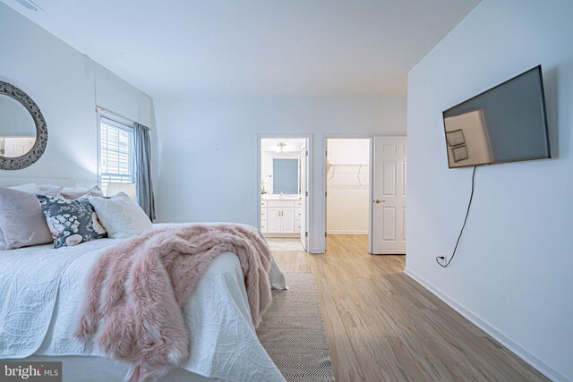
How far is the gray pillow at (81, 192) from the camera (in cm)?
233.5
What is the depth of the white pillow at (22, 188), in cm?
217.4
